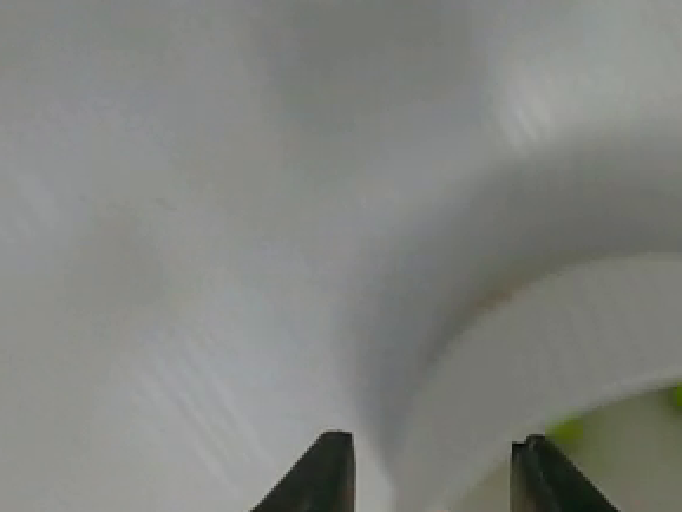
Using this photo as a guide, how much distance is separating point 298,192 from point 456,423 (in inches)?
3.46

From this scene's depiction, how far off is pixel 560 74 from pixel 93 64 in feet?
0.417

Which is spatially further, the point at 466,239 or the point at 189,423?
the point at 189,423

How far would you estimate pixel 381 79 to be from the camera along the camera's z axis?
259 millimetres

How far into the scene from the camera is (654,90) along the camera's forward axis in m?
0.253

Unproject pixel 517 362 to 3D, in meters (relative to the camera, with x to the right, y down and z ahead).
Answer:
(0.042, 0.025, 0.217)

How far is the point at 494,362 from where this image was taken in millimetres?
226

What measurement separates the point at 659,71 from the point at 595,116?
2.1cm

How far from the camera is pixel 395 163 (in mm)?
267

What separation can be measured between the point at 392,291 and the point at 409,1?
0.084m

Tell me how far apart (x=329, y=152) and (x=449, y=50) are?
0.044m

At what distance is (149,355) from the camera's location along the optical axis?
295 millimetres

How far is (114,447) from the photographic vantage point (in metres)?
0.308

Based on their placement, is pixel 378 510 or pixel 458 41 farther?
pixel 378 510

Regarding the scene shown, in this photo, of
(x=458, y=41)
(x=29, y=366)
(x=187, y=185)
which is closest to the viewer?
(x=458, y=41)

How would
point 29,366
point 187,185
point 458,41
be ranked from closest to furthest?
1. point 458,41
2. point 187,185
3. point 29,366

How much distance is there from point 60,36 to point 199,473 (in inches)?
5.55

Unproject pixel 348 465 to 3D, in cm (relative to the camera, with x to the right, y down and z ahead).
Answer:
(0.1, 3.2, 14.2)

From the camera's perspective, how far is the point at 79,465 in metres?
0.312

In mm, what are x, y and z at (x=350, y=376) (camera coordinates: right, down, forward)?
(3, 38, 292)

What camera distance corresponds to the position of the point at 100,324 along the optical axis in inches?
11.53

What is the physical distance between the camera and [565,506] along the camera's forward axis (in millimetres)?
106
